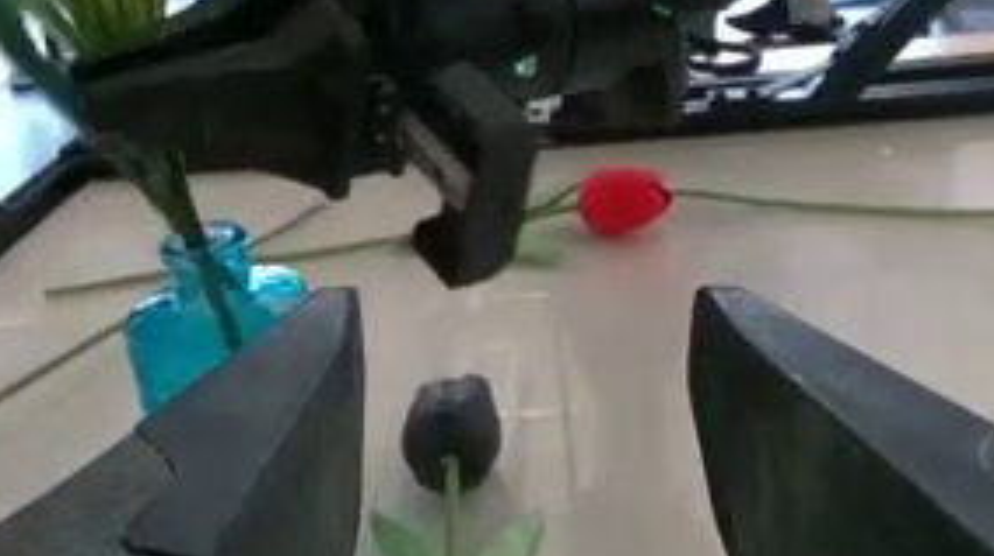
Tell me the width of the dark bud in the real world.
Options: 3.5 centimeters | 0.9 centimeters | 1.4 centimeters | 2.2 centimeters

3.5 centimeters

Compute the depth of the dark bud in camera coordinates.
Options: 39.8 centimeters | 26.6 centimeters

39.8 centimeters

